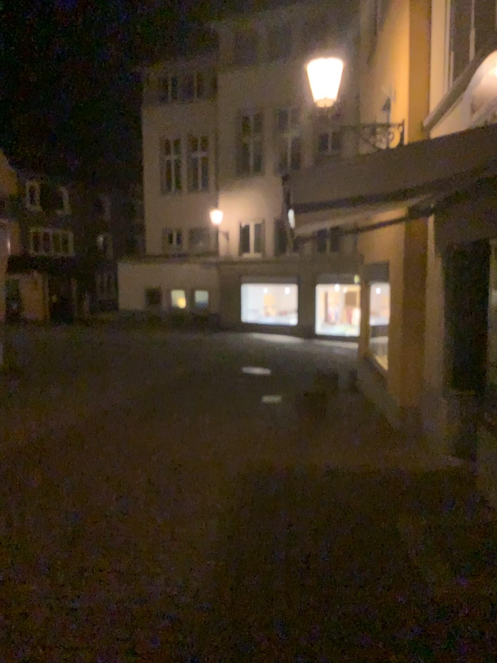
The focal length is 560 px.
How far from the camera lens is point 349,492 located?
15.3 feet

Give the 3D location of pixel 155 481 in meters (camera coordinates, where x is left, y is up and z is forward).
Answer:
(0.77, -1.31, 4.66)

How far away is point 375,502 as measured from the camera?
4402mm

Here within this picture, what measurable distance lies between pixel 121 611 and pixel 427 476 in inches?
120

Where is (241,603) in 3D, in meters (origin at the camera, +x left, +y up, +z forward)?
(0.04, -1.48, 2.96)

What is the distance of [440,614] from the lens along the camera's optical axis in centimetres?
280

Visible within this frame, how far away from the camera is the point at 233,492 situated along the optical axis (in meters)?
4.62

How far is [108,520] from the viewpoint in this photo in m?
3.85

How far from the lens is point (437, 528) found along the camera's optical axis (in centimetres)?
386

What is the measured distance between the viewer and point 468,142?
9.72ft

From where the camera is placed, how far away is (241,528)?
3914mm

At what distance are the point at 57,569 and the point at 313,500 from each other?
6.92ft

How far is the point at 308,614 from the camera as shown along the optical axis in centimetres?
285

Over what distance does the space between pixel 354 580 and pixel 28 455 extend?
309 centimetres

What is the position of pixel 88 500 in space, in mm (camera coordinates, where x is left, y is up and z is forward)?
(1196, -1317, 4188)
